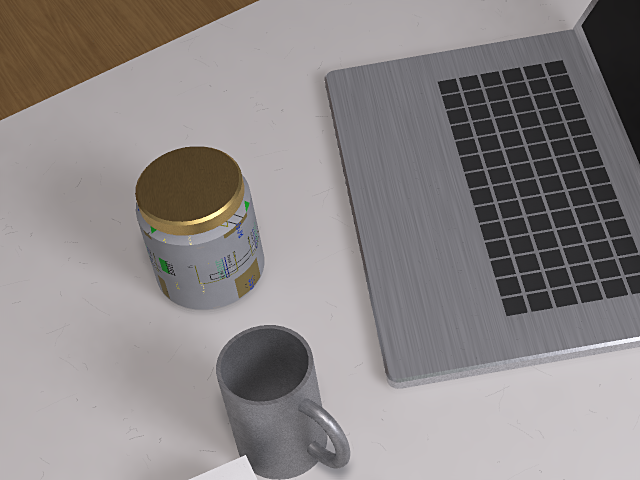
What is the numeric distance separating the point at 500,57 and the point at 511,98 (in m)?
0.05

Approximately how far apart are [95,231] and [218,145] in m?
0.13

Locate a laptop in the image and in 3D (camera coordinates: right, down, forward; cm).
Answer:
(498, 198), at (14.3, -3.3, 105.6)

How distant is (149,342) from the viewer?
3.330 ft

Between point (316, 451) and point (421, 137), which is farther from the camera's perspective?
point (421, 137)

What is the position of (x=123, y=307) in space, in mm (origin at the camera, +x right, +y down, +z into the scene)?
(-155, 53, 1040)

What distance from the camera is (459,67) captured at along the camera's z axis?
1.16 metres

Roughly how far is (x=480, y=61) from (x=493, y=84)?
0.03 metres

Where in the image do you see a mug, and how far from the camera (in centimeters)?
(282, 422), 87.1 centimeters

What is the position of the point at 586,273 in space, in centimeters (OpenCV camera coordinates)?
(20.2, 2.5, 99.7)

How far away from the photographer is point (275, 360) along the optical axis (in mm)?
921

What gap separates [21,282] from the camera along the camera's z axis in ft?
3.51

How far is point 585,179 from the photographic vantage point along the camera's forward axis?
1.06m

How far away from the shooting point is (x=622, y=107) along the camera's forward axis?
1.09 meters

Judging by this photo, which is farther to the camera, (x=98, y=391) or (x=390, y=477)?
(x=98, y=391)

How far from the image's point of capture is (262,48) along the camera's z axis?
1.23 meters

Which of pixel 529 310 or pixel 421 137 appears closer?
pixel 529 310

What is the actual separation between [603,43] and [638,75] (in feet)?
0.22

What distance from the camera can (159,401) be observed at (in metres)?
0.98
